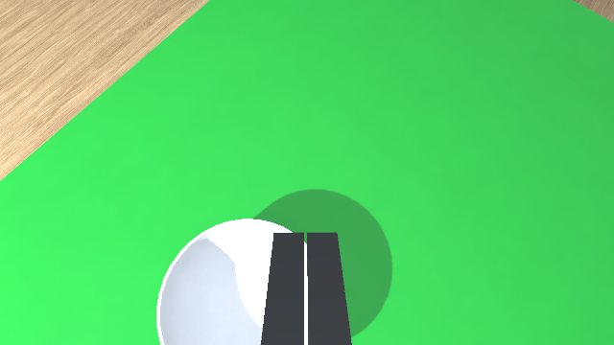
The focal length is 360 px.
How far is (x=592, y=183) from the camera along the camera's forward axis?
460 millimetres

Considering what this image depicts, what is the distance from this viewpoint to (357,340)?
37.9cm

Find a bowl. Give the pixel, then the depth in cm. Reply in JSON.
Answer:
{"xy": [221, 287], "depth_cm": 38.6}

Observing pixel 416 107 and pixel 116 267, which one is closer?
pixel 116 267

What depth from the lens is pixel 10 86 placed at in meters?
1.412

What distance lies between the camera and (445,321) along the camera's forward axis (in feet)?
1.283

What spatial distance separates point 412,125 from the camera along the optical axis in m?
0.474

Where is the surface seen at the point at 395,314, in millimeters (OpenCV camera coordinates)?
(97, 155, 390)

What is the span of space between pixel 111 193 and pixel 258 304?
215mm

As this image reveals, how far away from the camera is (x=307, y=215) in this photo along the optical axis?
0.423 m

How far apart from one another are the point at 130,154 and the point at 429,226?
0.371 m

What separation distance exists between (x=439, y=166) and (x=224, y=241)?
11.01 inches

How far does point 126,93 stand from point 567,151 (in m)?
0.585

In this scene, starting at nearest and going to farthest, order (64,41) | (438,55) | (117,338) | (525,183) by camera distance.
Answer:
(117,338) < (525,183) < (438,55) < (64,41)

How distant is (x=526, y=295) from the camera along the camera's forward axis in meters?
0.406

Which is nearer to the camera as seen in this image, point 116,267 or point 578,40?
point 116,267

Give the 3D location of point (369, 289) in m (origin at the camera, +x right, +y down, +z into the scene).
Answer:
(0.070, 0.131, 0.398)

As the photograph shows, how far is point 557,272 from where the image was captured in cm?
41.7
